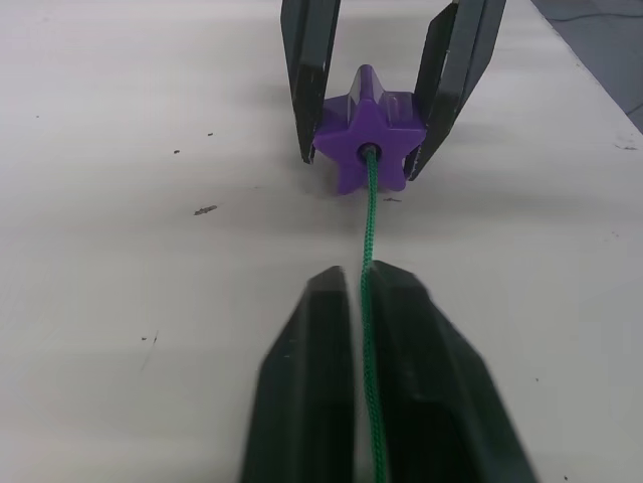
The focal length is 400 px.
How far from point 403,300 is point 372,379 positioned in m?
0.02

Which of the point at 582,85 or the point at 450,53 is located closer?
the point at 450,53

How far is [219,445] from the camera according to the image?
83 millimetres

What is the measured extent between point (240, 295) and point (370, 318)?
44 mm

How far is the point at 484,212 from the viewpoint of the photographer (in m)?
0.13

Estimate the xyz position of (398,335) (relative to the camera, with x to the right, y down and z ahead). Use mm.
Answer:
(13, 17, 69)

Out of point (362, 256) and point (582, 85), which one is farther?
point (582, 85)

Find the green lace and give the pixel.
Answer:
(369, 231)

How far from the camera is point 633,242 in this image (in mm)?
124

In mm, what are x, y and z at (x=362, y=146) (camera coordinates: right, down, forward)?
(12, -27, 114)

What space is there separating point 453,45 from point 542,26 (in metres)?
0.15

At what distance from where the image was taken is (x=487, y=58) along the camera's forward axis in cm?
11.3

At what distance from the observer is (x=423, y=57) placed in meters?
0.13

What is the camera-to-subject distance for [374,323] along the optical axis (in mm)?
78

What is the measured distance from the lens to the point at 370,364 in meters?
0.08

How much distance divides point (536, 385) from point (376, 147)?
0.242 ft

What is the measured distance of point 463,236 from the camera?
0.12 m

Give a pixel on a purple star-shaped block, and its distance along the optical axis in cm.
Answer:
[364, 141], 11.2 cm

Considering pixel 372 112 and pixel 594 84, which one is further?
pixel 594 84
